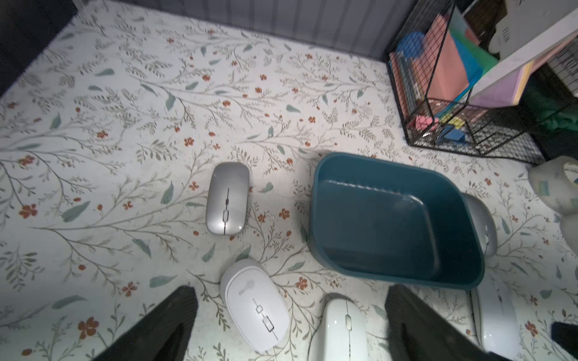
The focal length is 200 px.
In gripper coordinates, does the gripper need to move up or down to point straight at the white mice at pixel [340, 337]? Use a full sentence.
To aim directly at the white mice at pixel [340, 337], the end effector must shift, in its own frame, down.

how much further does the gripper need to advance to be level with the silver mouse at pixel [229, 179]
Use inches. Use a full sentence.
Moving straight along its axis, the tool tip reaches the level of the silver mouse at pixel [229, 179] after 8.1in.

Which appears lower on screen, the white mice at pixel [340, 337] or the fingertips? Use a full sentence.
In the picture, the white mice at pixel [340, 337] appears lower than the fingertips.

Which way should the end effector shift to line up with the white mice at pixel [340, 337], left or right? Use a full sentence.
For alignment with the white mice at pixel [340, 337], the direction of travel is right.

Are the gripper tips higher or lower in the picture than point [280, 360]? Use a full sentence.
The gripper tips are higher in the picture.

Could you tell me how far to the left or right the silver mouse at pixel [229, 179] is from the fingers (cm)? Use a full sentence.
The left/right displacement of the silver mouse at pixel [229, 179] relative to the tool tip is 8.7cm to the left.

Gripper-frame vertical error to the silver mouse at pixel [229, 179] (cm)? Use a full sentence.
For the arm to point straight at the silver mouse at pixel [229, 179], its up/down shift in the tool frame is 4.7cm down.

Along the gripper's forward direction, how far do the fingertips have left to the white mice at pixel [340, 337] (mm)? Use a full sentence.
In the gripper's forward direction, the gap from the tips to the white mice at pixel [340, 337] measures 71mm.

